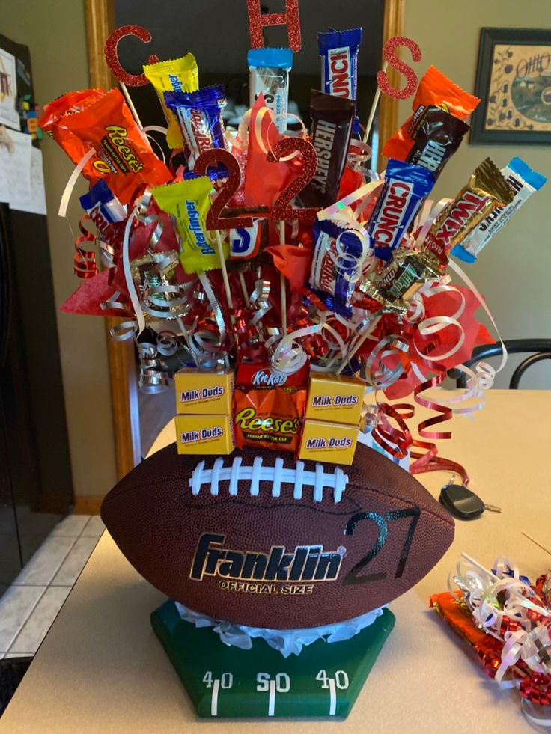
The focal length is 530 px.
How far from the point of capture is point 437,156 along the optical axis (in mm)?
501

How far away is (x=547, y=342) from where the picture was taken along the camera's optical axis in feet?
5.71

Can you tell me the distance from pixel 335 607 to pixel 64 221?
6.28ft

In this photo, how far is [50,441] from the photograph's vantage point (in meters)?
2.15

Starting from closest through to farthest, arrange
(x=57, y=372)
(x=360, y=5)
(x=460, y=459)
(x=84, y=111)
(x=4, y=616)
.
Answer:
(x=84, y=111)
(x=460, y=459)
(x=4, y=616)
(x=57, y=372)
(x=360, y=5)

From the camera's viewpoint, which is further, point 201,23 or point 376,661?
point 201,23

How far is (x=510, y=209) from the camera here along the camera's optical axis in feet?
1.71

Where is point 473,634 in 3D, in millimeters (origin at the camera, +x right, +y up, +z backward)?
(238, -322, -633)

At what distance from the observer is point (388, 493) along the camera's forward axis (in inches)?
23.1

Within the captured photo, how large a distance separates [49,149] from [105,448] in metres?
1.25

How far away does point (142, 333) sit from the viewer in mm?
621

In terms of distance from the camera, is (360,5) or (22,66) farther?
(360,5)

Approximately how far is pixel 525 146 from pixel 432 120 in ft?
6.65

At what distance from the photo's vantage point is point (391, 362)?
59cm

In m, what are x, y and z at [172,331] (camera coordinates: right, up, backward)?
(-0.12, 0.04, -0.61)

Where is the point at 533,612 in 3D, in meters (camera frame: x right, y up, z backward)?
(0.31, -0.30, -0.64)

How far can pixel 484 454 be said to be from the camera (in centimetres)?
117

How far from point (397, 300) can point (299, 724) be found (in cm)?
45

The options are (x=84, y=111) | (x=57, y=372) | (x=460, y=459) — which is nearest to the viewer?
(x=84, y=111)

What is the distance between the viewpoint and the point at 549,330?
7.89 ft

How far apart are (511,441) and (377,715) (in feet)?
2.75

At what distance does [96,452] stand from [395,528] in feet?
6.57

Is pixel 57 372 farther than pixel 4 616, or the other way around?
pixel 57 372
